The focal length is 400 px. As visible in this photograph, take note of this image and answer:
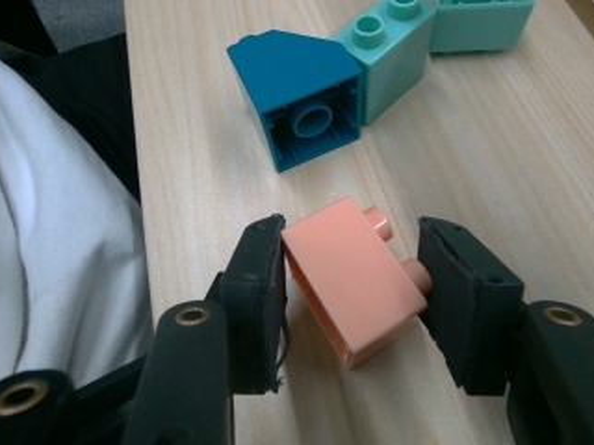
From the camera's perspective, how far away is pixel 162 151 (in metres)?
0.150

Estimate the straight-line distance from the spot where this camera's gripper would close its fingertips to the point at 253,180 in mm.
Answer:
47

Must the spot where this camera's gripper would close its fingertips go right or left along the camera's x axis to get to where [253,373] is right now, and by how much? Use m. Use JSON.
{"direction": "left", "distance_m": 0.022}

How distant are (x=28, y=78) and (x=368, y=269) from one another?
0.935 ft

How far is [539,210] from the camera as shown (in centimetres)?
12.2

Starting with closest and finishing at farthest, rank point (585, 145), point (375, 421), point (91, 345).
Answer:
point (375, 421) < point (585, 145) < point (91, 345)

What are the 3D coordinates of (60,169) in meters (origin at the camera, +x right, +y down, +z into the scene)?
(-0.107, -0.024, 0.186)

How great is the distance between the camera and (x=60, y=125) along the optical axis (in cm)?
20.8

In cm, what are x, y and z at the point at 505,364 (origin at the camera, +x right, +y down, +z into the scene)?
(3.9, 2.6, 7.2)

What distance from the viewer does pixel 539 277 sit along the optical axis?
0.113 meters

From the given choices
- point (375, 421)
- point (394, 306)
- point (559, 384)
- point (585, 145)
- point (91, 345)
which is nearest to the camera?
point (559, 384)

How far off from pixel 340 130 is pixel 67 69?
227 mm

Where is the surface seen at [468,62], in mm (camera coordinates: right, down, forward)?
(65, -61, 149)

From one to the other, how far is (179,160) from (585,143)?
0.140m

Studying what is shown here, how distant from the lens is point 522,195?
124 millimetres

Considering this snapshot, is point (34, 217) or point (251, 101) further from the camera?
point (34, 217)

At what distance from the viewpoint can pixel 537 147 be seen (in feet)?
0.429

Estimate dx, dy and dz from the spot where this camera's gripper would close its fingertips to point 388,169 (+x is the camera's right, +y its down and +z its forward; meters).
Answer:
(0.017, -0.026, 0.023)

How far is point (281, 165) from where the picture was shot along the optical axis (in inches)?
5.43

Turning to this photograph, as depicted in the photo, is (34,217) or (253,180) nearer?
(253,180)

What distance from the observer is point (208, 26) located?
0.176m

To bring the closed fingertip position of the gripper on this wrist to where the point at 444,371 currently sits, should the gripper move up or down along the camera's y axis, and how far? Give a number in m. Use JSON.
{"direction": "down", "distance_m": 0.032}

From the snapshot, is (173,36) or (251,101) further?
(173,36)

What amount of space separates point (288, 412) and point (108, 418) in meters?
0.055

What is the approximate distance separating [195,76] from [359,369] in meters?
0.127

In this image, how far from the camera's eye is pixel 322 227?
0.090m

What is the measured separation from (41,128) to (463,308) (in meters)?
0.208
